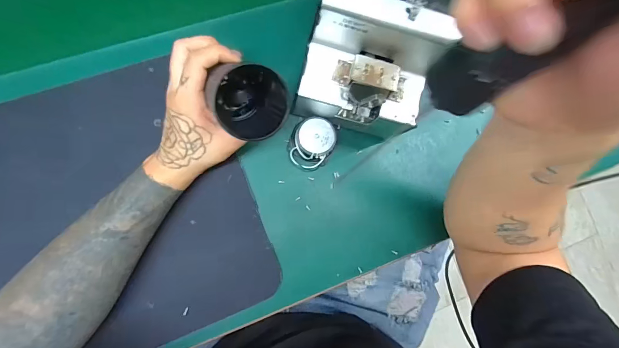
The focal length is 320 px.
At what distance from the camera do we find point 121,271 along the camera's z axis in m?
0.314

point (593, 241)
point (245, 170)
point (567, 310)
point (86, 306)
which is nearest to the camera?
point (567, 310)

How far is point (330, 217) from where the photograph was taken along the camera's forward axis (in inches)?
15.23

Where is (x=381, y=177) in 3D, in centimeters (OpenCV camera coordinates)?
(8.9, 0.4, 40.3)

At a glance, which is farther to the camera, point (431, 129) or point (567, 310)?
point (431, 129)

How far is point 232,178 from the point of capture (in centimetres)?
37.4

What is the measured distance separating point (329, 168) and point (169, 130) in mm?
180

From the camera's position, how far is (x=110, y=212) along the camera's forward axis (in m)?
0.300

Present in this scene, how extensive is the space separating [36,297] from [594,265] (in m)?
1.661

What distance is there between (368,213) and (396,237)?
4.4 cm

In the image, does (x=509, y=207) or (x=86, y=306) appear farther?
(x=86, y=306)

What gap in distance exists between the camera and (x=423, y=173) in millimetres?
406

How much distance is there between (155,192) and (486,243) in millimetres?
307

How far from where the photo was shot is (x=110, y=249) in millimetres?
297

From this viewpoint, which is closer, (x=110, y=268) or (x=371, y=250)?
(x=110, y=268)

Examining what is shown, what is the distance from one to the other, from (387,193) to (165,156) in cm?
25.5

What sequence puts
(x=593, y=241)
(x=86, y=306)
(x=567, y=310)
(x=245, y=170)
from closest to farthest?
(x=567, y=310)
(x=86, y=306)
(x=245, y=170)
(x=593, y=241)

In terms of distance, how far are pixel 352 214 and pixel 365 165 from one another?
0.062 metres

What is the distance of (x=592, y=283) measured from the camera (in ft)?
4.099

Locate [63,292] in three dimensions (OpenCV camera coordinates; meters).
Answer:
(-0.208, 0.100, 0.279)

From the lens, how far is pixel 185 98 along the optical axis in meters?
0.285

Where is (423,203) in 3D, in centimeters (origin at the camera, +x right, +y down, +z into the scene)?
(14.1, 3.6, 40.3)

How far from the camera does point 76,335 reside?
293mm
